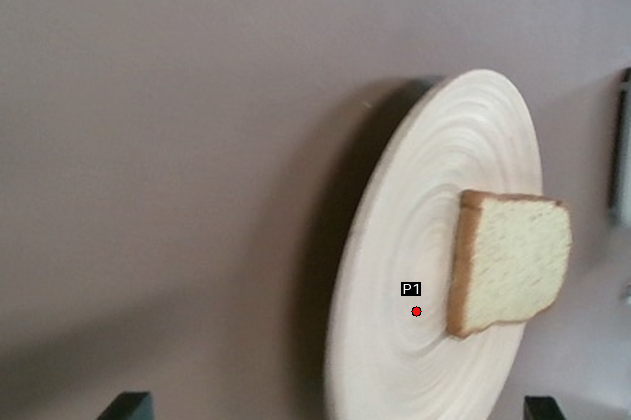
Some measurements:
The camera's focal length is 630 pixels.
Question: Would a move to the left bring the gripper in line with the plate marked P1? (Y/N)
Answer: N

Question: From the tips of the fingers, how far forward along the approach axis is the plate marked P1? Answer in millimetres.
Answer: 242 millimeters

